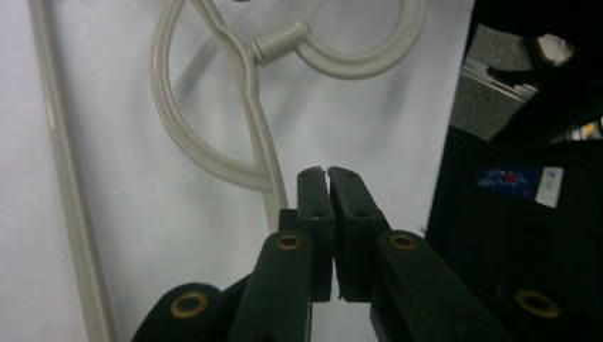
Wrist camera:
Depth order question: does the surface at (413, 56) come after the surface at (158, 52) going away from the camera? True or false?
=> true
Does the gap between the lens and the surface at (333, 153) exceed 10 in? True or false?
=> false
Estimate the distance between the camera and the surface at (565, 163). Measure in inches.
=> around 10.1 in
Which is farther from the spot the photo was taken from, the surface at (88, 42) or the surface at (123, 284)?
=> the surface at (88, 42)
